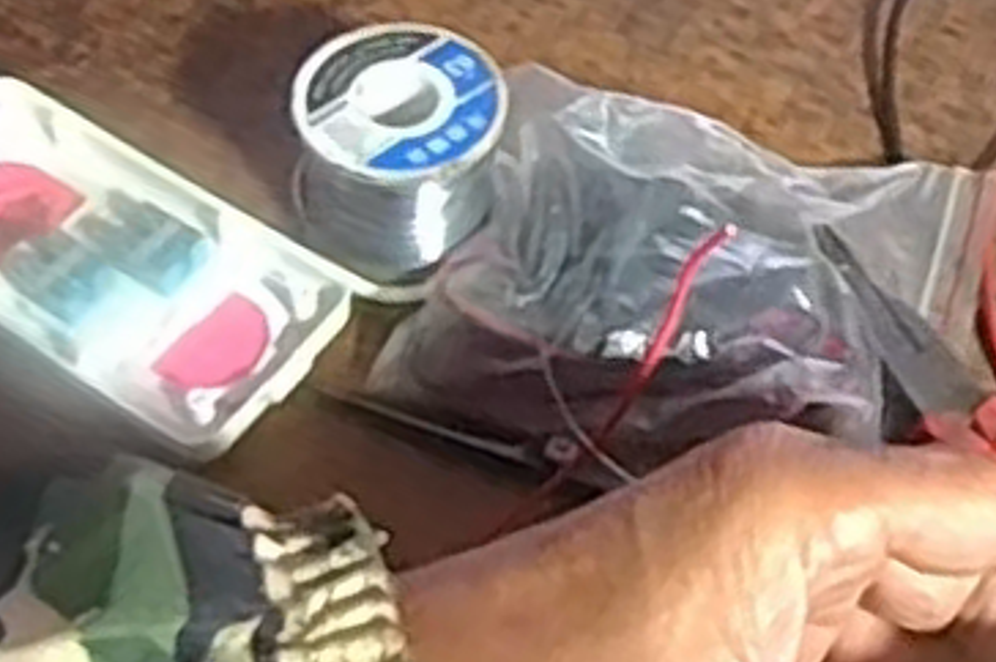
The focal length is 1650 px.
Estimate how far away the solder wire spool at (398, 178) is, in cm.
42.1
